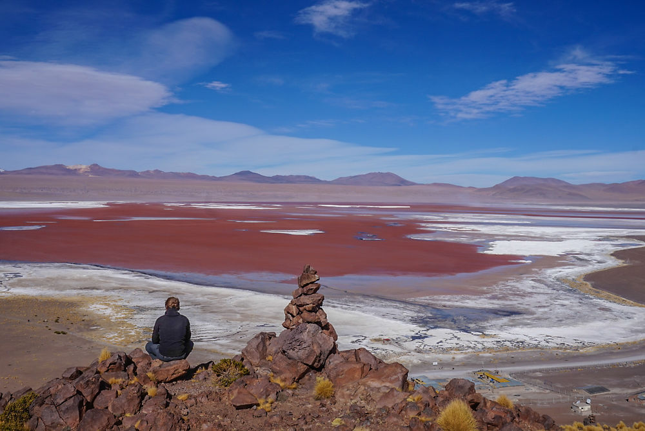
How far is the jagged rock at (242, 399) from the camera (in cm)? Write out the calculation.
Edge pixels: (230, 400), (258, 400)
Physical span ≈ 38.7 cm
Span in pixels = 258 − 230 = 28 px
Focal length ≈ 540 px
Distance from the camera = focal length × physical span / span in pixels = 540 × 38.7 / 28 = 746.4 cm
